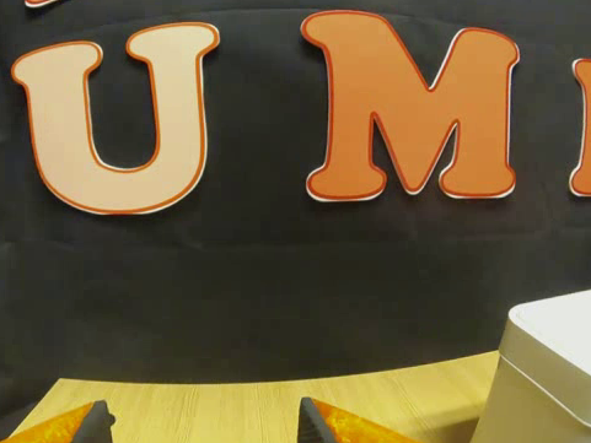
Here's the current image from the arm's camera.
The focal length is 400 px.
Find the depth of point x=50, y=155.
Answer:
Depth: 50.4 centimeters.
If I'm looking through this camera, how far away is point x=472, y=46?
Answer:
The depth is 56.6 centimeters.
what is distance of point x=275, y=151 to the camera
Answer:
The depth is 56.7 centimeters.
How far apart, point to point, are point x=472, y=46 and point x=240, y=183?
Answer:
About 48.9 centimeters apart.
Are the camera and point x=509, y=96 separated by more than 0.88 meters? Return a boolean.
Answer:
False
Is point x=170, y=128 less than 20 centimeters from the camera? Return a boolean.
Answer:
False
